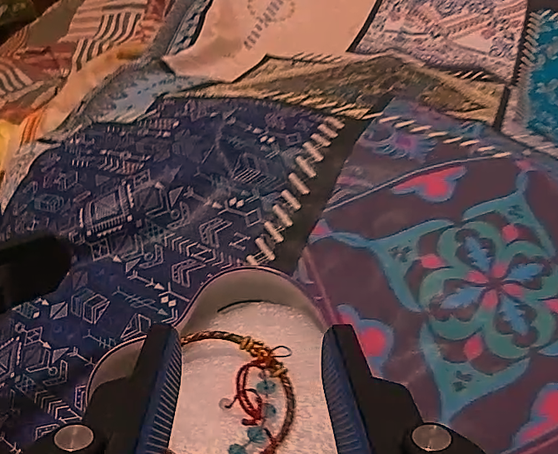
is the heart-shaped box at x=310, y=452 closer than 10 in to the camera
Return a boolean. True
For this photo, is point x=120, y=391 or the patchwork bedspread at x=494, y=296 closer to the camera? point x=120, y=391
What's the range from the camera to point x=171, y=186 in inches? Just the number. 11.0
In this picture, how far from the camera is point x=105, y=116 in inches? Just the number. 14.1
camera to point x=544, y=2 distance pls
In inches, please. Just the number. 19.5
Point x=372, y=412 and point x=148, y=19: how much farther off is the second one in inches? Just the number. 32.6
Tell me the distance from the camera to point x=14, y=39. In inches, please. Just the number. 41.6
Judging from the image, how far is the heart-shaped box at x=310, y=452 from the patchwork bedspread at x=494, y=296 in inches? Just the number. 4.1
